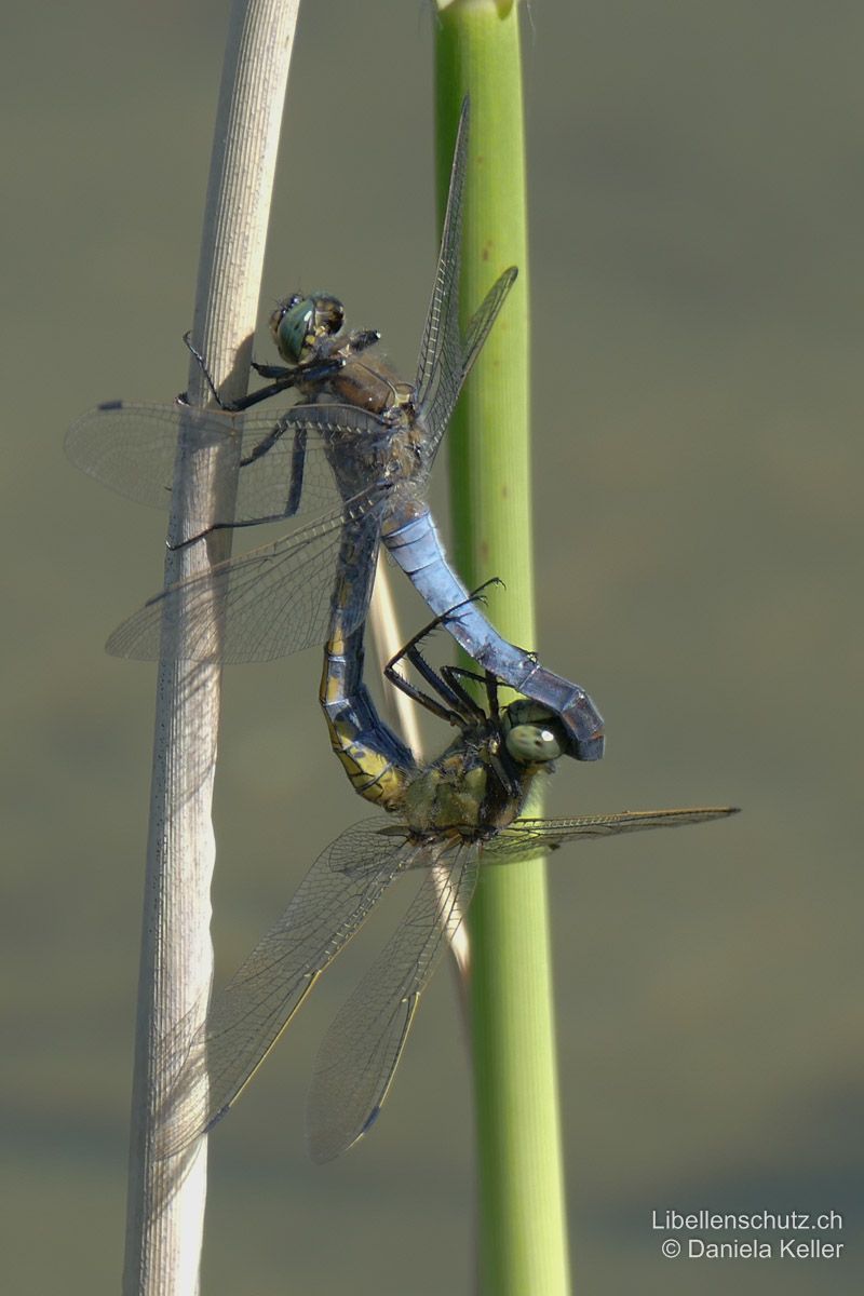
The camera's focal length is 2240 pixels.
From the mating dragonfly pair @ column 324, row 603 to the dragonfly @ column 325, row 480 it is 1.3 centimeters.
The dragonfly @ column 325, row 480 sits 22.7 centimeters from the camera.
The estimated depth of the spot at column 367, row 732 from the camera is 23.1 centimeters.
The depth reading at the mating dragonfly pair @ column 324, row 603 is 22.5 centimeters.
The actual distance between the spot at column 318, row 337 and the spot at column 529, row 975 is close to 6.8 centimeters.
